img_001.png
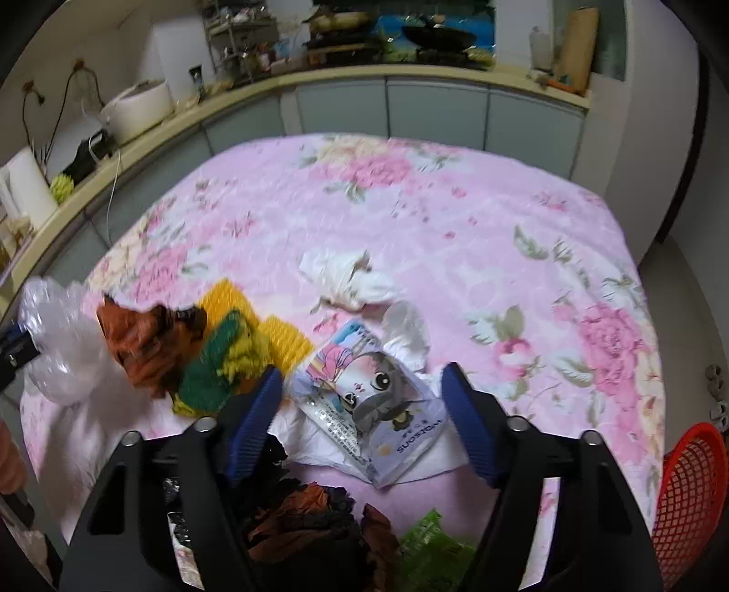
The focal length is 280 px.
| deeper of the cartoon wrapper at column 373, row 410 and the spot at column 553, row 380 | spot at column 553, row 380 |
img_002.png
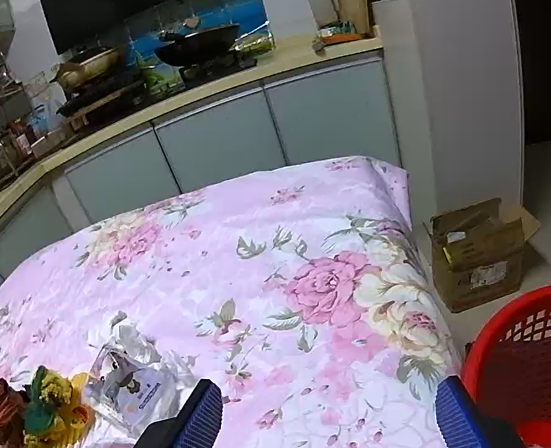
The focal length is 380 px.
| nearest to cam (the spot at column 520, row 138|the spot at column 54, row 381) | spot at column 54, row 381 |
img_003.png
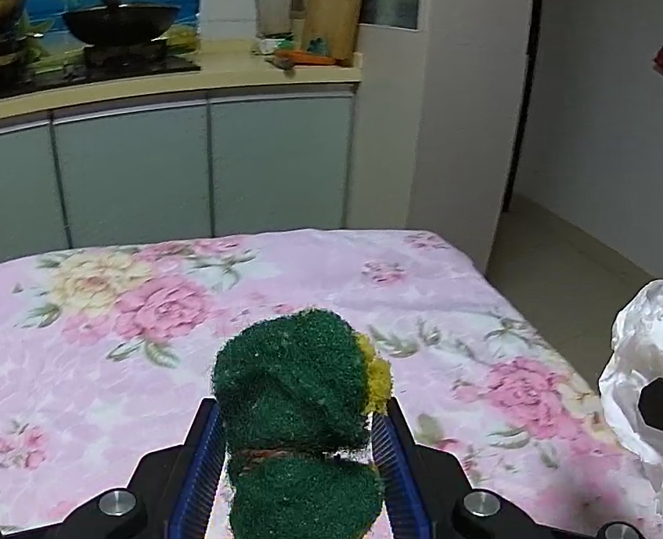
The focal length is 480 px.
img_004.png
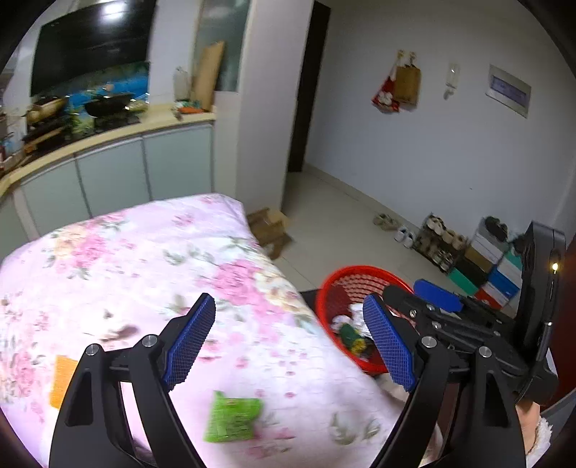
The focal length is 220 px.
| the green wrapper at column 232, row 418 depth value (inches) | 6 |
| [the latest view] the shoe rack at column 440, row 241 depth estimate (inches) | 56 |
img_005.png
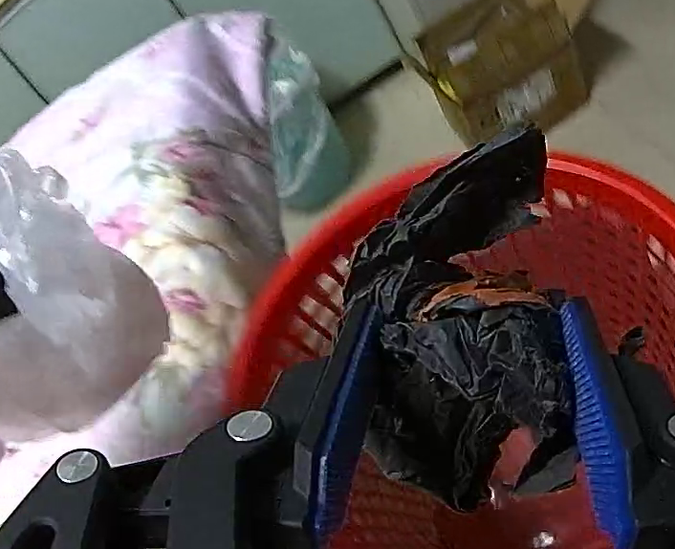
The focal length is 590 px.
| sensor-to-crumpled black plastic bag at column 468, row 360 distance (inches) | 4 |
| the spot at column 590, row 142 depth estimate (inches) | 41 |
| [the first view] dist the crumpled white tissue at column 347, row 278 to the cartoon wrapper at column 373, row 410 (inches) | 4 |
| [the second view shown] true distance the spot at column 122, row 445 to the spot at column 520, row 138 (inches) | 47 |
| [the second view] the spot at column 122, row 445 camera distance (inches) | 9 |
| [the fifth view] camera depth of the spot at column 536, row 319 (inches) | 4 |
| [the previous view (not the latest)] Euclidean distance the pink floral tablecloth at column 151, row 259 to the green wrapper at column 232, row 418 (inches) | 11 |
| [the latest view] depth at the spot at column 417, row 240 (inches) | 5 |
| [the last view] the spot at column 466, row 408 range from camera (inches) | 4 |
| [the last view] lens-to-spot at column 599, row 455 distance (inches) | 3 |
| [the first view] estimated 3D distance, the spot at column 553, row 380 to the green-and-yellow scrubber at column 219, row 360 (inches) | 7 |
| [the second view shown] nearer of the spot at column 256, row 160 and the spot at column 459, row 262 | spot at column 459, row 262 |
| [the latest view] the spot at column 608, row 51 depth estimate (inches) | 44 |
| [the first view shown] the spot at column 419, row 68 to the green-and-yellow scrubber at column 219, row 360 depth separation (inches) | 23 |
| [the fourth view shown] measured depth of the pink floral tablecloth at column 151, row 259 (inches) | 12 |
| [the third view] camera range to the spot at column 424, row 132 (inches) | 40 |
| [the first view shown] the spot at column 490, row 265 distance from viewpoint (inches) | 8 |
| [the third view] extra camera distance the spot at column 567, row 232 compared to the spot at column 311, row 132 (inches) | 42 |
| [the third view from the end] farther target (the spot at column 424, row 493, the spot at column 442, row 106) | spot at column 442, row 106 |
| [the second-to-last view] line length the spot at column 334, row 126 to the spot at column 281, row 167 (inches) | 50 |
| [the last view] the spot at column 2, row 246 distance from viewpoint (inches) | 5 |
